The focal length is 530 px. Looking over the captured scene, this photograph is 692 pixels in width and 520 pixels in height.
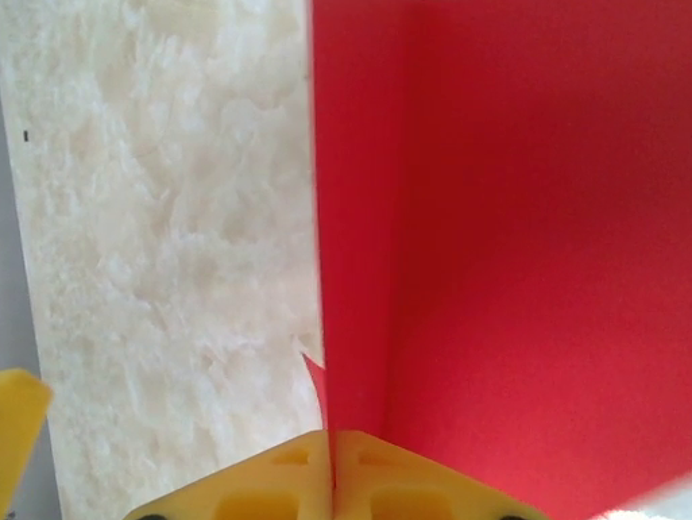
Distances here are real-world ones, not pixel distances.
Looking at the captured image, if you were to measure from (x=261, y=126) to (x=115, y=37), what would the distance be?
173mm

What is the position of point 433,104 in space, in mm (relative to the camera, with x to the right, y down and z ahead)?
(29, -51, 175)

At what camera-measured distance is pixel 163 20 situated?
30.7cm

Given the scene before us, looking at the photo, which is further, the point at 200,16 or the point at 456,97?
the point at 200,16

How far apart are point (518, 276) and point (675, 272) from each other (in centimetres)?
4.2

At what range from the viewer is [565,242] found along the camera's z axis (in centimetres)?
15.5

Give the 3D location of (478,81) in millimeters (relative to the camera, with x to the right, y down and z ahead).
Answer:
(41, -55, 165)

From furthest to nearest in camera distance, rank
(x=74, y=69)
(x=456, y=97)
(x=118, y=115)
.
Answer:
1. (x=74, y=69)
2. (x=118, y=115)
3. (x=456, y=97)

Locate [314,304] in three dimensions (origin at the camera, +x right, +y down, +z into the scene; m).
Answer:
(-0.014, 0.020, 0.244)

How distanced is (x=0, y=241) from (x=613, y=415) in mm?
630

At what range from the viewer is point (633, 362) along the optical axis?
148 mm

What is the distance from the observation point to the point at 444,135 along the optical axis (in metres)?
0.17

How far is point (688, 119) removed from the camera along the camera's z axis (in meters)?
0.13

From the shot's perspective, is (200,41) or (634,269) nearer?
(634,269)

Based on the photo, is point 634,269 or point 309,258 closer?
point 634,269

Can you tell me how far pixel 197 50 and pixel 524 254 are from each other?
215 mm

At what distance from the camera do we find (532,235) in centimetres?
16.1

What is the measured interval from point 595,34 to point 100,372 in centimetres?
42.7

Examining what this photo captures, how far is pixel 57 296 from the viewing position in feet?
1.61

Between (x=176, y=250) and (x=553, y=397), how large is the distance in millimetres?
239

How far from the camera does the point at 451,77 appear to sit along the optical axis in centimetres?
17.0

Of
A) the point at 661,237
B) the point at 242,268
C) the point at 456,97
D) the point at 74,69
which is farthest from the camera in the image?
the point at 74,69

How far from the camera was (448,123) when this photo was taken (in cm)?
17.3
